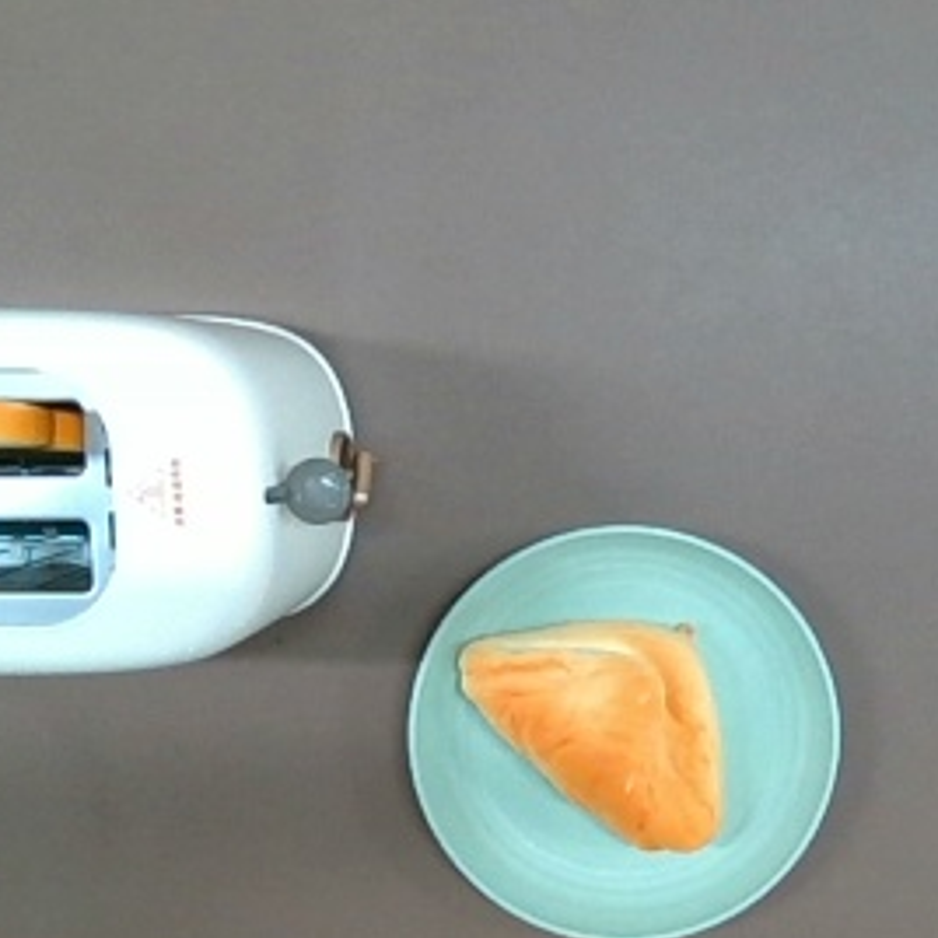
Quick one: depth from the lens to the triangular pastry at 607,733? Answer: About 60.0 cm.
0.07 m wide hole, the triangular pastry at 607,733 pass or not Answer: No.
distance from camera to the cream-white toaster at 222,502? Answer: About 47.3 cm.
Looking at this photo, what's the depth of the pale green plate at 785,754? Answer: About 64.1 cm.
